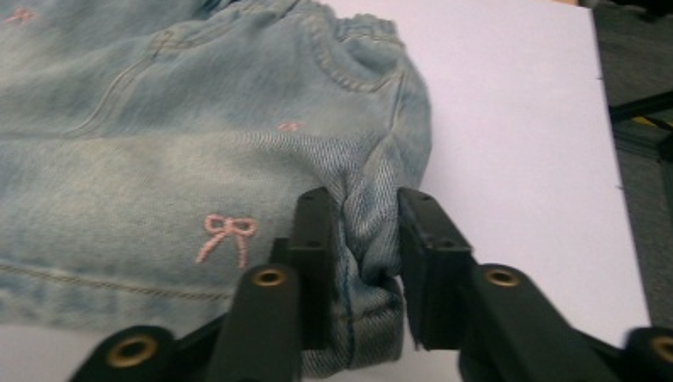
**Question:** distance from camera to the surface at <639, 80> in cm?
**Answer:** roughly 142.4 centimeters

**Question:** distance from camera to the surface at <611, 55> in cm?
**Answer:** roughly 151.8 centimeters

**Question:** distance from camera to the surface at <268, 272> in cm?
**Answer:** roughly 7.1 centimeters

